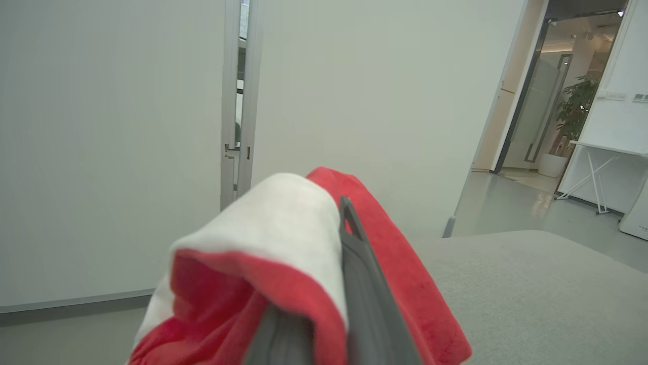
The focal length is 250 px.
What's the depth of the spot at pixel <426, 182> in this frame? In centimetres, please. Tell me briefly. The depth is 101.2 cm.
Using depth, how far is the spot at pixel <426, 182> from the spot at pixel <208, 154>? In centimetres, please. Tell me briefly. They're about 81.1 cm apart.
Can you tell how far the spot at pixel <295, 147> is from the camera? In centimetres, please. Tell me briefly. Roughly 73.5 cm from the viewpoint.
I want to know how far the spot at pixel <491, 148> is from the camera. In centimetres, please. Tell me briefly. Around 355.3 cm.
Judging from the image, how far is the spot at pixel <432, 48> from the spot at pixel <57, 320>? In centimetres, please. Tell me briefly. Close to 133.8 cm.
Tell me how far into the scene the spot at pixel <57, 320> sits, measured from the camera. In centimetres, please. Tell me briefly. 60.9 cm from the camera.
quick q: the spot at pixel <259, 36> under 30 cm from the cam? No
